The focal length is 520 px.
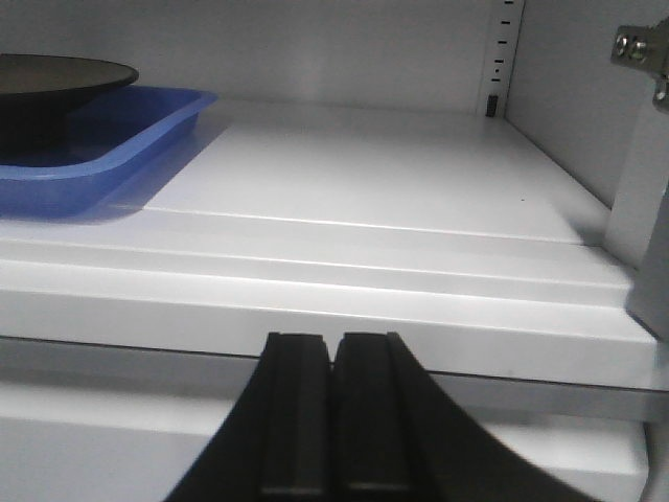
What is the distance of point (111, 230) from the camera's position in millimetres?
257

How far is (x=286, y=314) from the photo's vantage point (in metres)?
0.207

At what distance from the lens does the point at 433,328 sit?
0.675 feet

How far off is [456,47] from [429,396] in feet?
1.844

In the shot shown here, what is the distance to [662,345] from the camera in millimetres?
203

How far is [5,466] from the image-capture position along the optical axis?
244mm

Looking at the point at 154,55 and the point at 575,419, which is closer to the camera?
the point at 575,419

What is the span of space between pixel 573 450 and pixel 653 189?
0.399ft

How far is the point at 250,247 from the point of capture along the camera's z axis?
24.8 centimetres

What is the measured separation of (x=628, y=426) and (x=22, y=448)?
275 mm

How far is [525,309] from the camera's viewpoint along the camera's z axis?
0.218m

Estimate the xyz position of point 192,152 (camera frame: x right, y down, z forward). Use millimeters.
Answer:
(-108, -63, 396)

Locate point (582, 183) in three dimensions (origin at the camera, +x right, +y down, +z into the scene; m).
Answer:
(0.176, -0.036, 0.369)

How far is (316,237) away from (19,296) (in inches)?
5.18

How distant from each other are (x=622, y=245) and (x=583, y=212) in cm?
6.2

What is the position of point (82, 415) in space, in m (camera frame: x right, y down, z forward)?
(-0.113, 0.082, 0.234)

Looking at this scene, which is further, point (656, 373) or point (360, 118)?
point (360, 118)

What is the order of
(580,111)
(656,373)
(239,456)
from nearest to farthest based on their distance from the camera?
(239,456) → (656,373) → (580,111)

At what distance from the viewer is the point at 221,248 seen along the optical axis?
0.245 m

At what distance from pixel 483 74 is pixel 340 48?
0.539 feet

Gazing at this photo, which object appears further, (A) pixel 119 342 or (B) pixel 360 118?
(B) pixel 360 118

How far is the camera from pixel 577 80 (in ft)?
1.277

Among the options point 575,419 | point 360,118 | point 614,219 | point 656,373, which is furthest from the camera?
point 360,118
